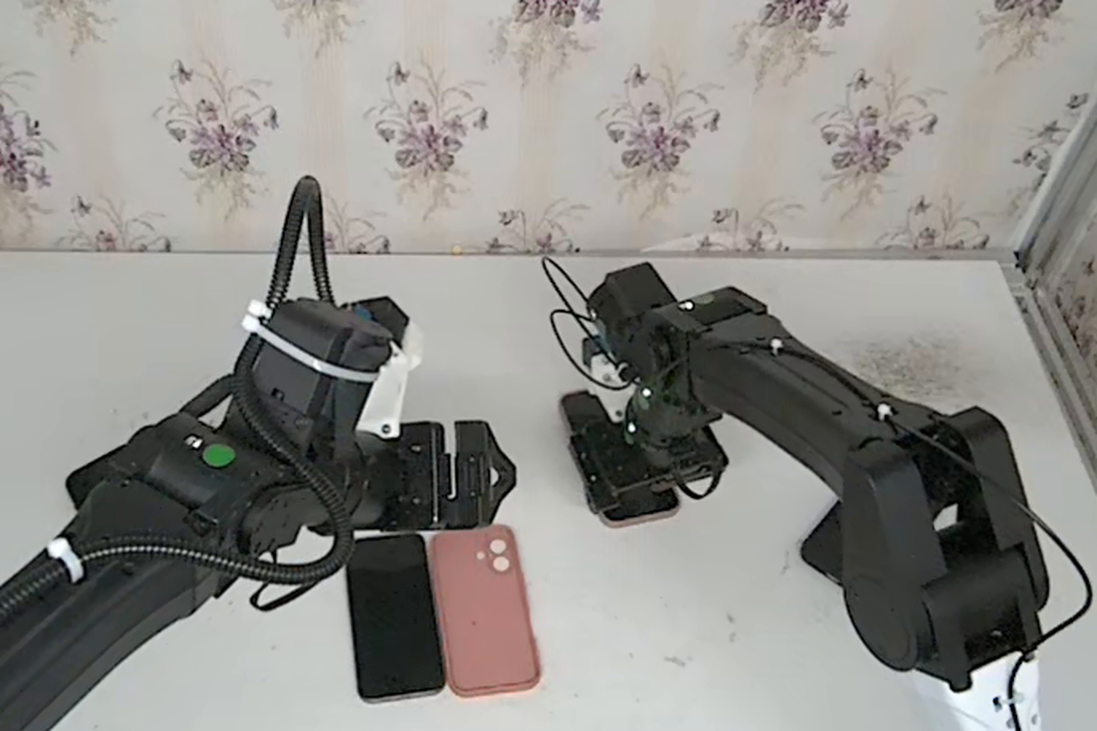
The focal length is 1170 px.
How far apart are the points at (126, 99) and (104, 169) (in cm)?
8.1
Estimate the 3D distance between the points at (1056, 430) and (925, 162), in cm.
30.5
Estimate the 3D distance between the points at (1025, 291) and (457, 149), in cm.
63.7
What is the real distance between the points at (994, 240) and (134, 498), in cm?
107.1
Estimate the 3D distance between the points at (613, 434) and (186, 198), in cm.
54.0
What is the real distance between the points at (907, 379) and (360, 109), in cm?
60.4
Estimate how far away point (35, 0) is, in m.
1.092
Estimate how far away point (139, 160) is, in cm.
119.8
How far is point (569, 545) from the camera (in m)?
1.014
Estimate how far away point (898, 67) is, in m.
1.144
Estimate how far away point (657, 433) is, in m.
0.899
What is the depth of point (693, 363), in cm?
78.7
